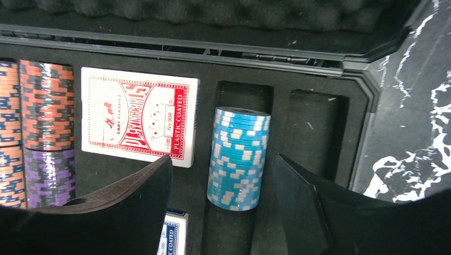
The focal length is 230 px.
[request] What lateral offset do the fingertips have to make up to be aligned with the case at pixel (287, 73) in millimetres? No need to be exact. Answer in JSON. Positive means left.
[reply] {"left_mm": -44}
[request] How far is the case at pixel (287, 73) in front of your fingers, counting only the gripper's forward direction in millimetres? No need to be exact. Answer in JSON.
[reply] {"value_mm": 48}
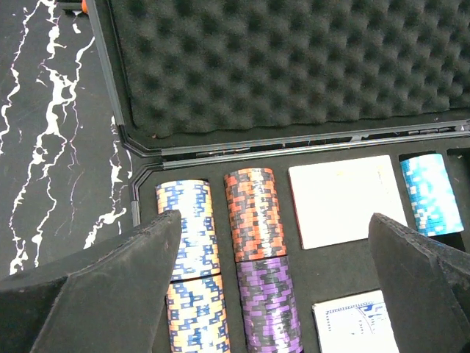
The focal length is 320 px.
[request] What lateral offset do the fingertips have to make up to be aligned with the case at pixel (432, 124) in millimetres? No need to be exact. Answer in JSON. Count left as positive.
[reply] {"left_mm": -145}
[request] How far is the case at pixel (432, 124) in front of your fingers, counting only the gripper's forward direction in millimetres? No need to be exact. Answer in JSON.
[reply] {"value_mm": 145}
